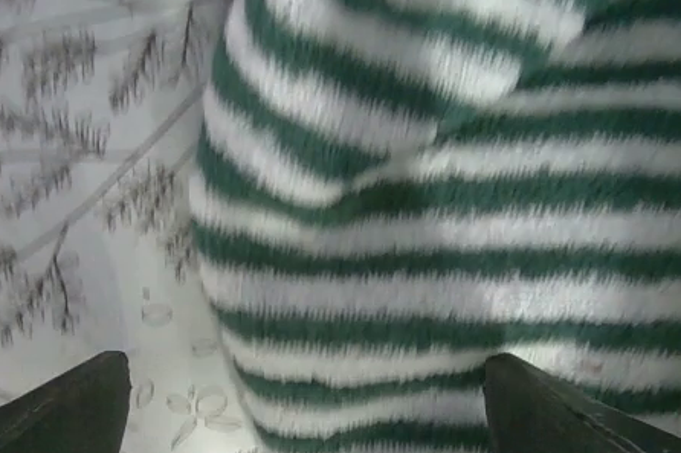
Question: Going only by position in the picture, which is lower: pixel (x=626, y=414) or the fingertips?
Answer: Pixel (x=626, y=414)

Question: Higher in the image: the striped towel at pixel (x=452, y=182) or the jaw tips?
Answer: The striped towel at pixel (x=452, y=182)

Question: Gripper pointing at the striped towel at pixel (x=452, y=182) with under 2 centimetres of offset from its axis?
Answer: Nope

